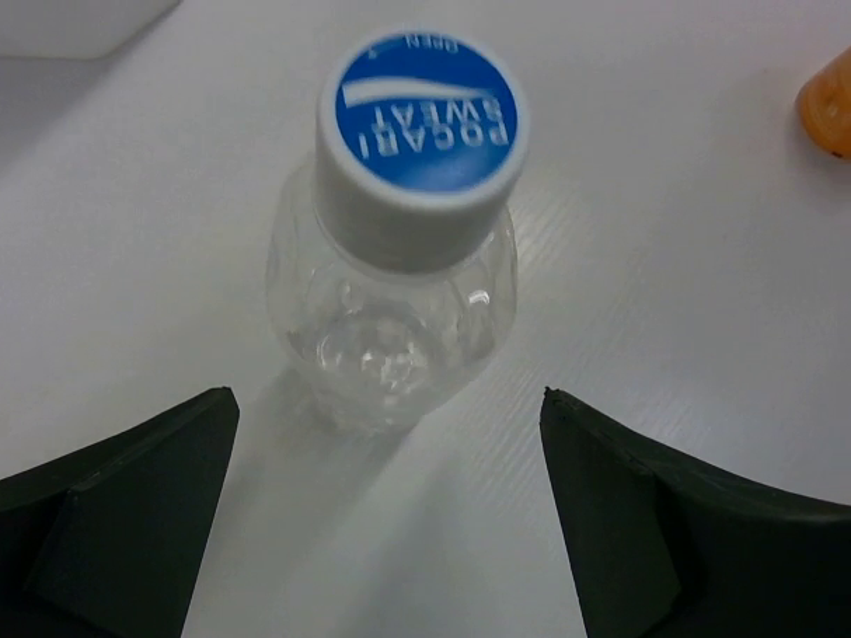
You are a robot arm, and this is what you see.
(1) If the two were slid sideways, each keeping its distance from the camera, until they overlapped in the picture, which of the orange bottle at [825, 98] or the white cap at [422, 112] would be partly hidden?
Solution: the orange bottle
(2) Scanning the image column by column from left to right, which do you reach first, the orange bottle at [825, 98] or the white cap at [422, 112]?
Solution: the white cap
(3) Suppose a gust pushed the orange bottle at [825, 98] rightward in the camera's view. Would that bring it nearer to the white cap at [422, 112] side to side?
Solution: no
